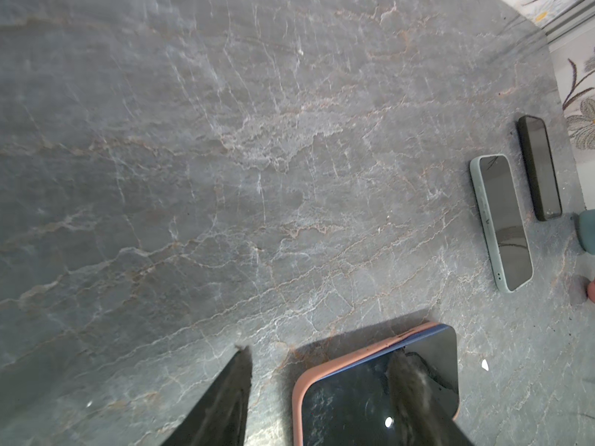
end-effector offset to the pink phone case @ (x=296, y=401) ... Left by 0.013 meters, down by 0.064 meters, forward by 0.023 meters.
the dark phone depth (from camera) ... 0.367 meters.
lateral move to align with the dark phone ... Right by 0.325 meters.
